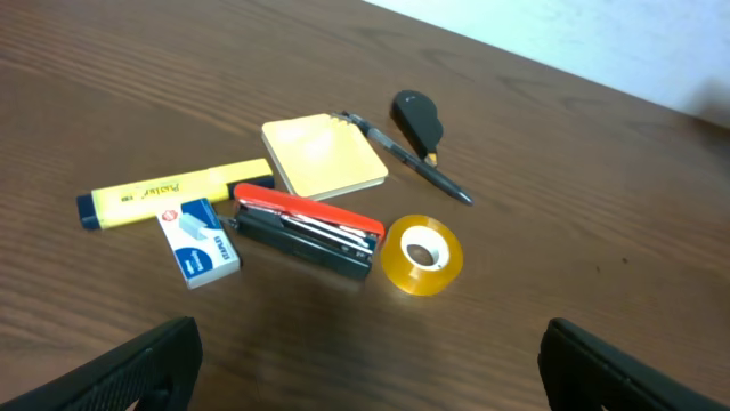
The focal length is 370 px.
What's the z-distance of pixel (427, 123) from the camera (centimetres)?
around 35.6 centimetres

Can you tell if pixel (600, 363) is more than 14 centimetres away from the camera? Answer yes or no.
no

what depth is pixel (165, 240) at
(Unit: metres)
around 0.228 metres

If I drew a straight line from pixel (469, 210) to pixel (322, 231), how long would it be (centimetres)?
around 14.0 centimetres

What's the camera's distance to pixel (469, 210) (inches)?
around 12.6 inches

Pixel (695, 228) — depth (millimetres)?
around 397 millimetres

